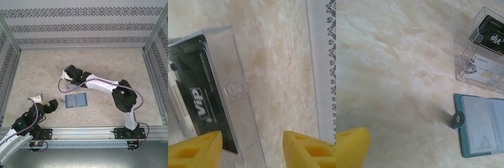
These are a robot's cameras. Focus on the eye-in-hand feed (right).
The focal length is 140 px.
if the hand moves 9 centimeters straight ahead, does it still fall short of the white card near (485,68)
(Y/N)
Y
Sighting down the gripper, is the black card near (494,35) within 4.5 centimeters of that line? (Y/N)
N
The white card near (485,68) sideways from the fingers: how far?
Right: 9.1 centimeters
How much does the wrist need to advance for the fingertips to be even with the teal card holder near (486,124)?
Around 12.0 centimeters
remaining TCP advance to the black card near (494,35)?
Around 19.3 centimeters
